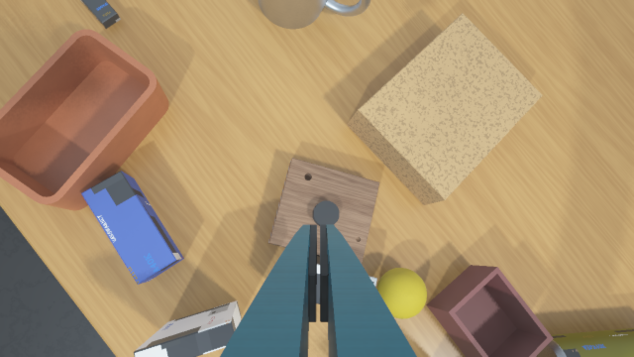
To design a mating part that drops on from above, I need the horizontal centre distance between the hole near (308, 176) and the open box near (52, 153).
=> 19 cm
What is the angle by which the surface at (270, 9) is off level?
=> 85 degrees
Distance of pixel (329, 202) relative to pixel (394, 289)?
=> 9 cm
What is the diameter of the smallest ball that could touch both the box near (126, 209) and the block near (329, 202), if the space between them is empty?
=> 7 cm
